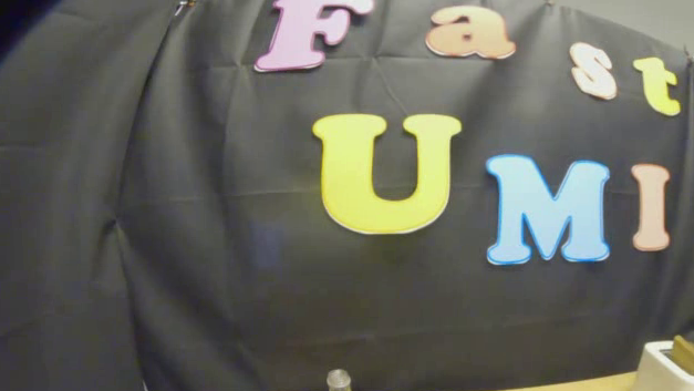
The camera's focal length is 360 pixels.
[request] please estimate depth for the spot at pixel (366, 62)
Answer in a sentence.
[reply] In camera coordinates, the spot at pixel (366, 62) has a depth of 89.2 cm.
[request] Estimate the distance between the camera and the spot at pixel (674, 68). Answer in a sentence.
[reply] The spot at pixel (674, 68) is at a depth of 80.4 cm.
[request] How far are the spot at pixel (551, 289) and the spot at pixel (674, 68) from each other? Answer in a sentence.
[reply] The spot at pixel (674, 68) lies at a distance from the spot at pixel (551, 289) of about 106.6 cm.
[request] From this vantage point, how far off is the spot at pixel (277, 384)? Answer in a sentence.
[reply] Measured from the camera, the spot at pixel (277, 384) is 78.3 cm away.
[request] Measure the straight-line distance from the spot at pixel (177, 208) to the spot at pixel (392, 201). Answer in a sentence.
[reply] distance from the spot at pixel (177, 208) to the spot at pixel (392, 201) is roughly 54.5 cm
